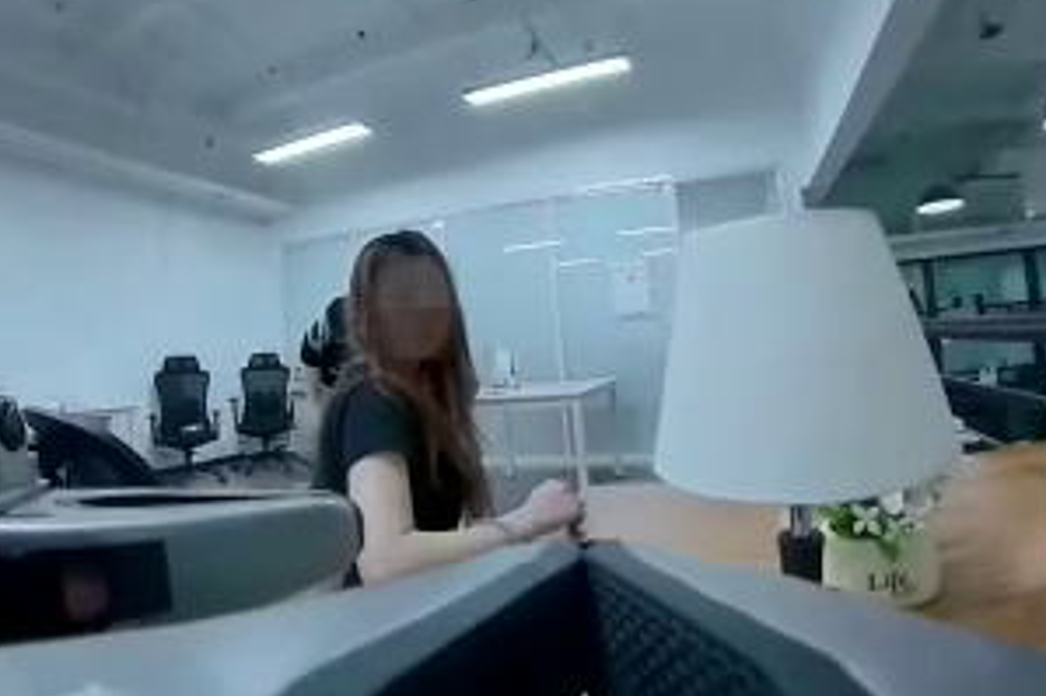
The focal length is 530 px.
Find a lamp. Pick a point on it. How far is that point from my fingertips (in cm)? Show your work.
Where the fingertips would meet: at (553, 534), depth ≈ 10.7 cm
Lamp: at (802, 379), depth ≈ 27.8 cm
Forward = object depth - fingertip depth = 27.8 - 10.7 = 17.1 cm
Right of the fingertips ≈ 12.7 cm
Down from the fingertips ≈ -0.1 cm
Total distance = √(forward² + right² + down²) = √(17.1² + 12.7² + (-0.1)²) = 21.3 cm
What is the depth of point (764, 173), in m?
4.185
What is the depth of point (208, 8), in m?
3.199
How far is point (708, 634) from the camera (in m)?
0.071
